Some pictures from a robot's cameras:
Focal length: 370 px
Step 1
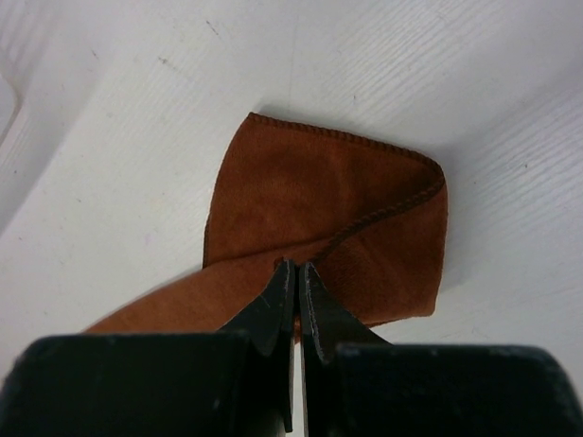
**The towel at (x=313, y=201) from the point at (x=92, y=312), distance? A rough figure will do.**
27 centimetres

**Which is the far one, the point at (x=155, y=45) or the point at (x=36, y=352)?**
the point at (x=155, y=45)

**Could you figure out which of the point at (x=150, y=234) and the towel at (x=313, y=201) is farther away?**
the point at (x=150, y=234)

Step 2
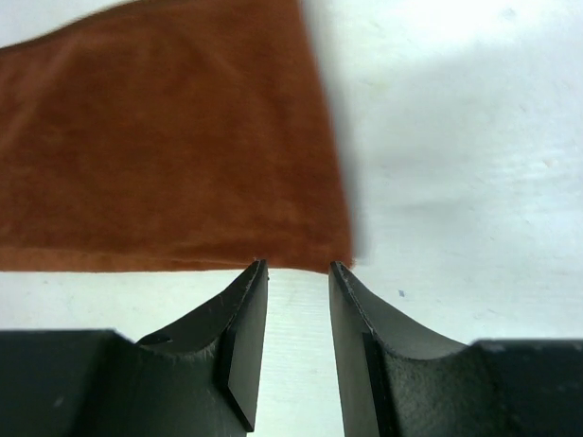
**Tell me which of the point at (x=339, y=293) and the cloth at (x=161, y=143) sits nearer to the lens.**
the point at (x=339, y=293)

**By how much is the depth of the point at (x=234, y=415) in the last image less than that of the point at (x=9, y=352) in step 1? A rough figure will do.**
39 centimetres

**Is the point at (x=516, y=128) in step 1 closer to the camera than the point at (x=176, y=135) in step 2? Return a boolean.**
true

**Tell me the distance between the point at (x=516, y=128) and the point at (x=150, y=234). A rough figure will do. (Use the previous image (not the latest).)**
27 centimetres

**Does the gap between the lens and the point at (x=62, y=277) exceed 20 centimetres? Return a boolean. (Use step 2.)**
true

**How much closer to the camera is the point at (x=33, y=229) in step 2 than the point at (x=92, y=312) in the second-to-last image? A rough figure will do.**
8 centimetres

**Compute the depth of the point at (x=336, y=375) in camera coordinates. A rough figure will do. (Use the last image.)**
26 centimetres

